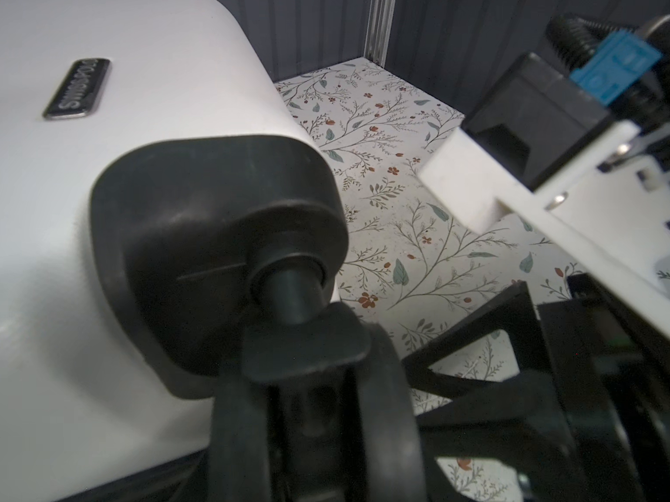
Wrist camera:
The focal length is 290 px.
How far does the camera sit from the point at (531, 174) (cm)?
8.9
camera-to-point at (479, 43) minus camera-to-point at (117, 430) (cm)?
45.1
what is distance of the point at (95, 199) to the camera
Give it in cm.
6.8
